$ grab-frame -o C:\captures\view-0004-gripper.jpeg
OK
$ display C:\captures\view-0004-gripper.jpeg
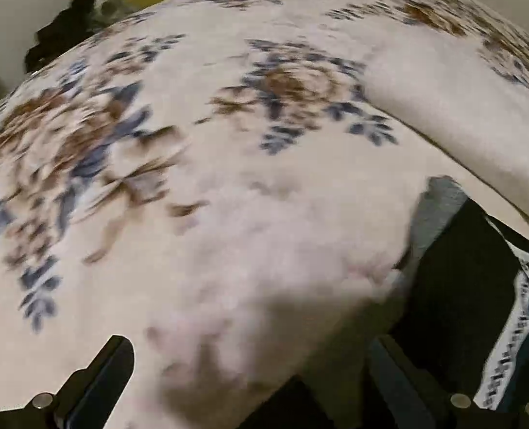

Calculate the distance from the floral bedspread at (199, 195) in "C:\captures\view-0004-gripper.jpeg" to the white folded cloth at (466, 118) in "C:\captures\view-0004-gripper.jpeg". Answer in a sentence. The vector from the floral bedspread at (199, 195) in "C:\captures\view-0004-gripper.jpeg" to the white folded cloth at (466, 118) in "C:\captures\view-0004-gripper.jpeg" has a length of 27.3 cm.
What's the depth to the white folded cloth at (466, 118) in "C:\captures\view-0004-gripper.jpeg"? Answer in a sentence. The camera sees the white folded cloth at (466, 118) in "C:\captures\view-0004-gripper.jpeg" at a depth of 24.1 cm.
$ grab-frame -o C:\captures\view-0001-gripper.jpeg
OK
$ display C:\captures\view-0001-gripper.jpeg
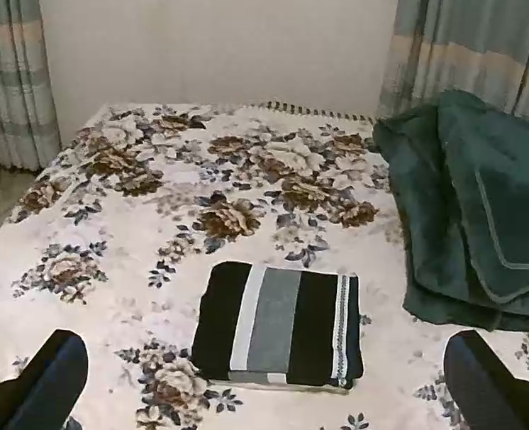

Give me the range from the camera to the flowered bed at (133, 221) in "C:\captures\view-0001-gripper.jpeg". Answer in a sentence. The photo places the flowered bed at (133, 221) in "C:\captures\view-0001-gripper.jpeg" at a depth of 101.4 cm.
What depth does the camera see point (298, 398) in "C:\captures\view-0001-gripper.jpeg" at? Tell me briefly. The depth at point (298, 398) in "C:\captures\view-0001-gripper.jpeg" is 69.1 cm.
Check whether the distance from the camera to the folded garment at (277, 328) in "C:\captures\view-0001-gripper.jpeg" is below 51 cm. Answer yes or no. no
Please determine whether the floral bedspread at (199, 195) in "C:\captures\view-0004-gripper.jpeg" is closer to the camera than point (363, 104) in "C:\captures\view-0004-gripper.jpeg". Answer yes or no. yes
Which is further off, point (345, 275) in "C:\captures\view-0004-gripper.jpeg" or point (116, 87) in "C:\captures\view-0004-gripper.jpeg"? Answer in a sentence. For point (345, 275) in "C:\captures\view-0004-gripper.jpeg" versus point (116, 87) in "C:\captures\view-0004-gripper.jpeg", the deeper object is point (116, 87) in "C:\captures\view-0004-gripper.jpeg".
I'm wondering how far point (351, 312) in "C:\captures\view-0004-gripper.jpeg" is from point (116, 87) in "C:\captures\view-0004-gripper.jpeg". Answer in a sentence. A string stretched from point (116, 87) in "C:\captures\view-0004-gripper.jpeg" to point (351, 312) in "C:\captures\view-0004-gripper.jpeg" would measure 36.9 cm.
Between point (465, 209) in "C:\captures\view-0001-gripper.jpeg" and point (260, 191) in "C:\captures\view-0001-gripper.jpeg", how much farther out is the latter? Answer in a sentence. The difference in camera distance, point (260, 191) in "C:\captures\view-0001-gripper.jpeg" minus point (465, 209) in "C:\captures\view-0001-gripper.jpeg", is 36.3 cm.
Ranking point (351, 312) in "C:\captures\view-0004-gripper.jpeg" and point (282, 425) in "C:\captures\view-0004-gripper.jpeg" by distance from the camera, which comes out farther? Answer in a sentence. Checking point (351, 312) in "C:\captures\view-0004-gripper.jpeg" against point (282, 425) in "C:\captures\view-0004-gripper.jpeg", the farther from the camera turns out to be point (351, 312) in "C:\captures\view-0004-gripper.jpeg".
